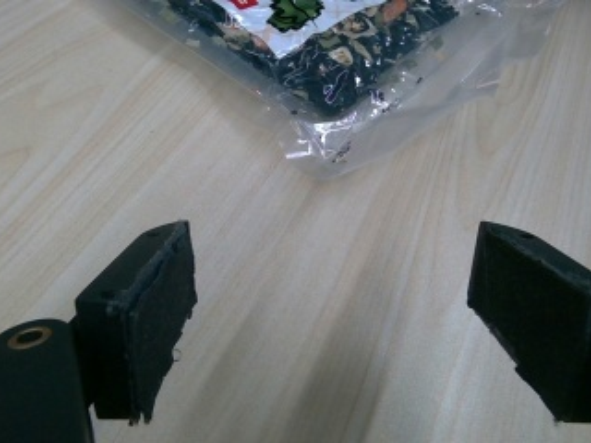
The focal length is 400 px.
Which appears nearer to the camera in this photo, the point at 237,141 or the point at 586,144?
the point at 237,141

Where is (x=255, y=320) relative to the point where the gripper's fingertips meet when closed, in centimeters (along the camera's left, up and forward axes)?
(2.4, -2.6, 1.9)

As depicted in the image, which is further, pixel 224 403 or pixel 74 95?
pixel 74 95

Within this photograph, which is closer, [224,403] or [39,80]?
[224,403]

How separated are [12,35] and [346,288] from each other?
0.196 m

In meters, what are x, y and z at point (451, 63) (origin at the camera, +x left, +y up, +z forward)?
(-0.082, 0.083, 0.210)

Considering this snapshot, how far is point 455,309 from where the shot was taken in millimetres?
141

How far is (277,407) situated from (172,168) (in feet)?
0.317

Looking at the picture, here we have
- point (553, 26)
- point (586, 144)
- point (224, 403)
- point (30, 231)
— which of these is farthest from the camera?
point (553, 26)

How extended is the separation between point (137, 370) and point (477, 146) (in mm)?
170

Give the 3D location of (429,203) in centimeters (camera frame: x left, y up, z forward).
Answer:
(-5.5, 0.7, 16.3)

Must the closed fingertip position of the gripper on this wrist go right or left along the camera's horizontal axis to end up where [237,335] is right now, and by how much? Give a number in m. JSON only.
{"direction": "left", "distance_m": 0.029}

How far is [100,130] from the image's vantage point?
166mm

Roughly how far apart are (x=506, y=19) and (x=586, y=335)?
237 mm

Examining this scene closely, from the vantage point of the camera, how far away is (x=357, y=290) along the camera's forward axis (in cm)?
14.1

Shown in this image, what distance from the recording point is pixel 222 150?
0.546ft

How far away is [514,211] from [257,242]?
0.351 feet

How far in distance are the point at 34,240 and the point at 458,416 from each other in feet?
0.498

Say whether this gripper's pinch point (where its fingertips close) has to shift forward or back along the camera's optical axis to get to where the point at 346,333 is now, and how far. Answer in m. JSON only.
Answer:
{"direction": "forward", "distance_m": 0.020}

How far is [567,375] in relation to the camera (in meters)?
0.070

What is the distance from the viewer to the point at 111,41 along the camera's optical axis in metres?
0.194

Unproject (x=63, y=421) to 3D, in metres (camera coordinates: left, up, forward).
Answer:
(0.027, -0.024, 0.047)

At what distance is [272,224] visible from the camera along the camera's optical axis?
0.151 m

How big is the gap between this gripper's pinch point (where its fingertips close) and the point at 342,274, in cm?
3.4

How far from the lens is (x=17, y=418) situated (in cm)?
4.7

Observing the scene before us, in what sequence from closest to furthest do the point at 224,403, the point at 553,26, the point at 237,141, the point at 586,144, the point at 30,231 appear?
the point at 224,403 < the point at 30,231 < the point at 237,141 < the point at 586,144 < the point at 553,26

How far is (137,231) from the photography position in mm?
144
